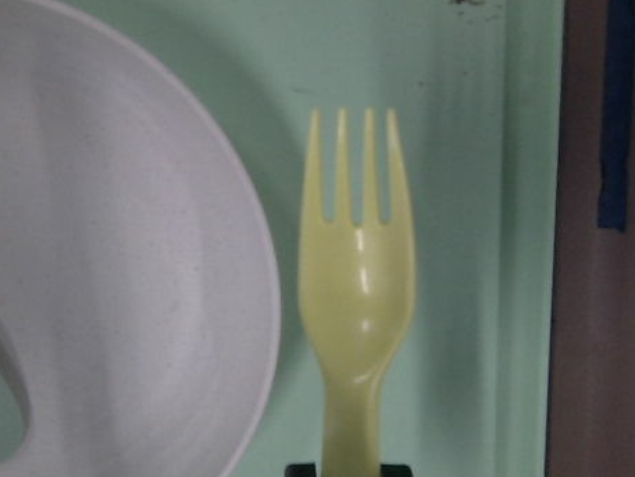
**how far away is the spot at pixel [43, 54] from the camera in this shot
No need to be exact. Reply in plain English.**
Relative to the camera, the spot at pixel [43, 54] sits at a depth of 21 cm.

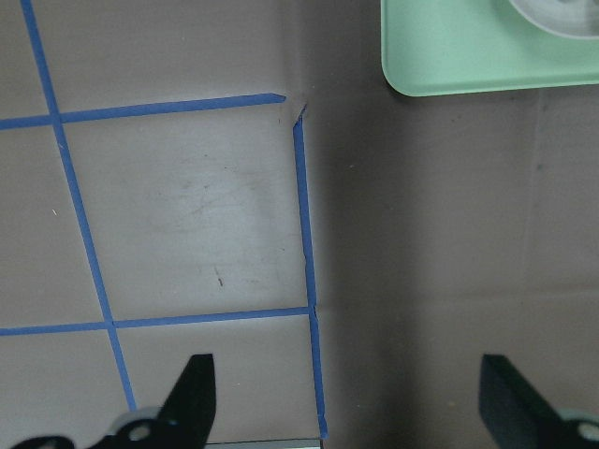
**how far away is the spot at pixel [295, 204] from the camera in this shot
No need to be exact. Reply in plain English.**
Relative to the camera, the spot at pixel [295, 204] sits at a depth of 46 cm.

